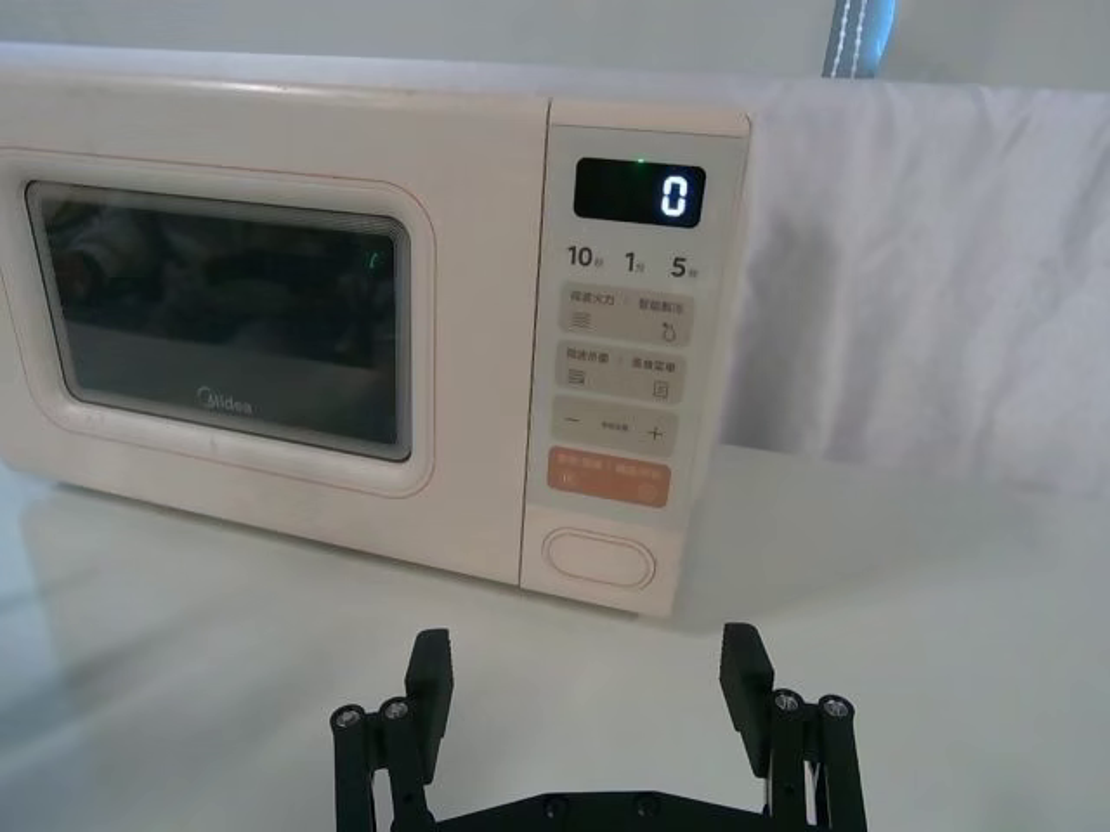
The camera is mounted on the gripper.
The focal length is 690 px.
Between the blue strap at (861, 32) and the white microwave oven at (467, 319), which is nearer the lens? the white microwave oven
